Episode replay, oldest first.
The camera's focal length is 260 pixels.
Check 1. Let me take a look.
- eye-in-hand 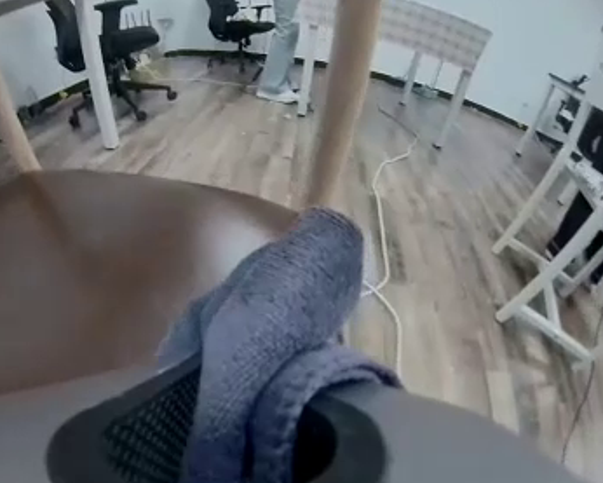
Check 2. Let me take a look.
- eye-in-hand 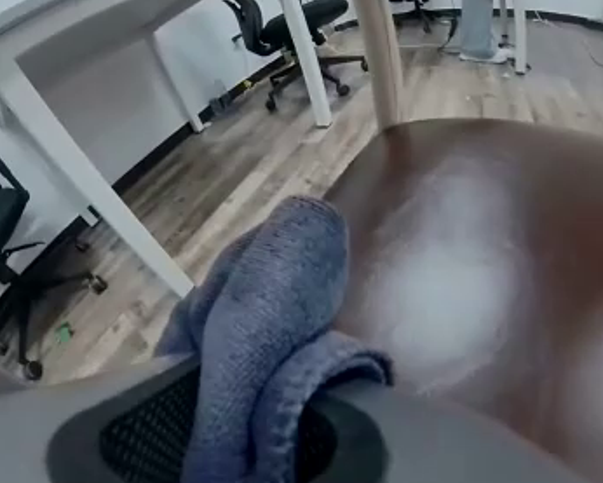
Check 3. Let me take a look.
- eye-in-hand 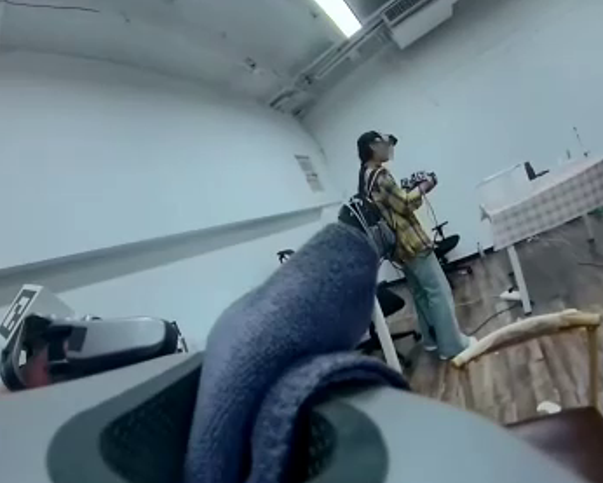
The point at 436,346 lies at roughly 1.871 m from the camera.
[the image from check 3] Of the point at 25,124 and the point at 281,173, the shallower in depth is the point at 25,124.
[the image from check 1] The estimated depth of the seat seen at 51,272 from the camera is 0.131 m.
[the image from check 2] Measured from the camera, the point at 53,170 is 0.873 m away.
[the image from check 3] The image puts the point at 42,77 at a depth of 1.008 m.
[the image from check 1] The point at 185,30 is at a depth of 2.343 m.
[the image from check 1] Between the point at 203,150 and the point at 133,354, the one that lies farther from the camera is the point at 203,150.
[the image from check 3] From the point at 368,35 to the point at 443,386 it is 3.573 m.
